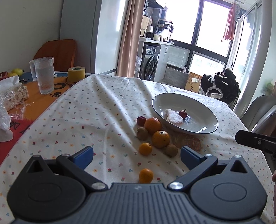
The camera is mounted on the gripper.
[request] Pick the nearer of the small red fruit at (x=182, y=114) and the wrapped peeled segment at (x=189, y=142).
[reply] The wrapped peeled segment
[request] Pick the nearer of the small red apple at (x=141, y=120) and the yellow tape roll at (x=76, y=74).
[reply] The small red apple
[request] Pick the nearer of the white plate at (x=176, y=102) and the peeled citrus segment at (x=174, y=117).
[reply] The peeled citrus segment
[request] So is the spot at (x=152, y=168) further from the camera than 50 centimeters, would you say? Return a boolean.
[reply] False
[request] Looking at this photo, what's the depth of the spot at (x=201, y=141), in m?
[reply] Around 0.316 meters
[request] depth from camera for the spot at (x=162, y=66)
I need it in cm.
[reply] Around 253.4 centimeters
